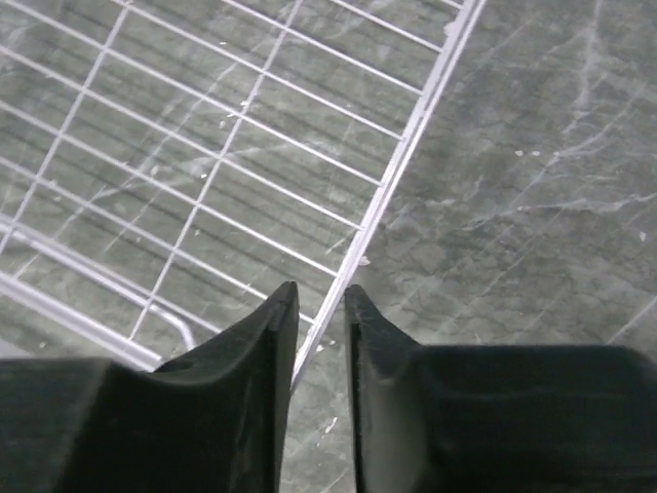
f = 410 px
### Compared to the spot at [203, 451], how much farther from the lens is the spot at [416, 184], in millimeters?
197 mm

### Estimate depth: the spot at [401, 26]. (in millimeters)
262 mm

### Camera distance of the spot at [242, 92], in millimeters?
260 mm

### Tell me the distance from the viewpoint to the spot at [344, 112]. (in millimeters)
259 mm

